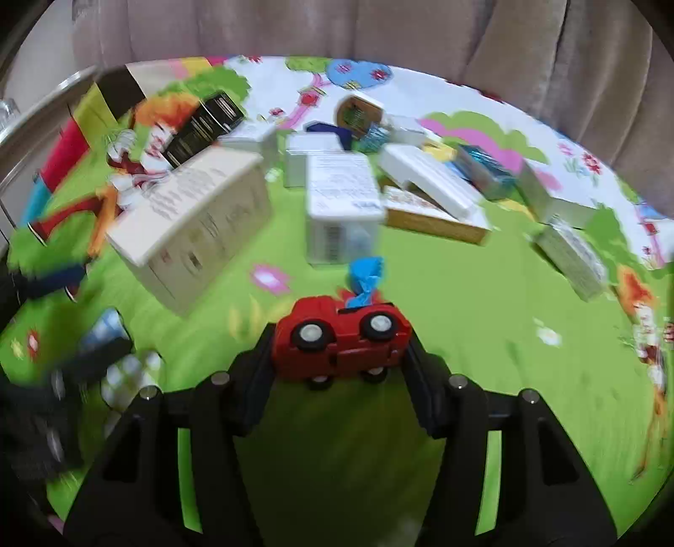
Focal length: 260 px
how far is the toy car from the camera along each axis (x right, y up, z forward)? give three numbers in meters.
0.000, -0.029, 0.091
